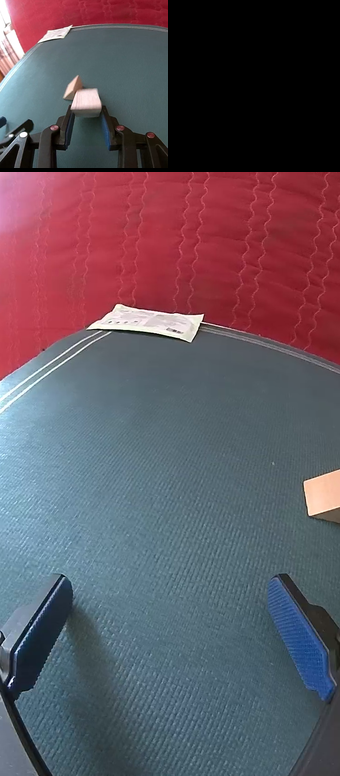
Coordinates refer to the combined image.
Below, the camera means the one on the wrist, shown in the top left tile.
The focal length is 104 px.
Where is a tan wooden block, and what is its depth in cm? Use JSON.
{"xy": [73, 90], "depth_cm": 14.0}
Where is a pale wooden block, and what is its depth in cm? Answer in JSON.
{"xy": [87, 101], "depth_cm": 11.1}
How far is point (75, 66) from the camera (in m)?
0.22
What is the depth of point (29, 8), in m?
0.43
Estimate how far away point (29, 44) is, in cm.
64.3
